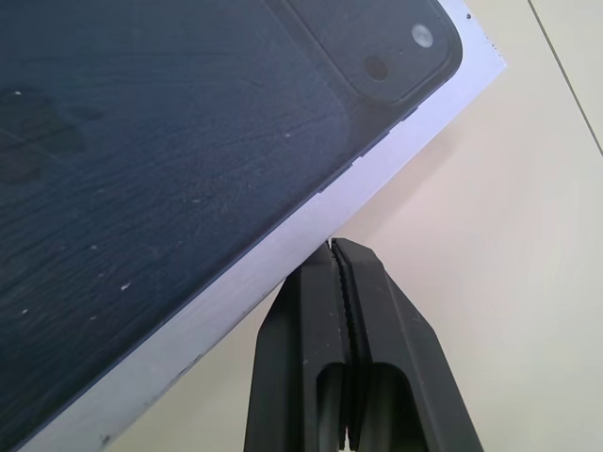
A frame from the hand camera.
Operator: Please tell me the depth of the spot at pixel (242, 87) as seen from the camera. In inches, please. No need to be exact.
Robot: 3
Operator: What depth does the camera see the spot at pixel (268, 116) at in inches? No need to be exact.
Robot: 3
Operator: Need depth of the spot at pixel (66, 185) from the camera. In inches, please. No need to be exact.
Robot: 3
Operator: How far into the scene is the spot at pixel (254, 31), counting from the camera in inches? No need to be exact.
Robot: 4
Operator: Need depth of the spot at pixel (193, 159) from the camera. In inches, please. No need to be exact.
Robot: 3
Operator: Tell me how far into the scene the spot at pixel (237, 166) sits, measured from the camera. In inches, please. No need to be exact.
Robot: 3
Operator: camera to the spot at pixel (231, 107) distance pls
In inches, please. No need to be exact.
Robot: 3
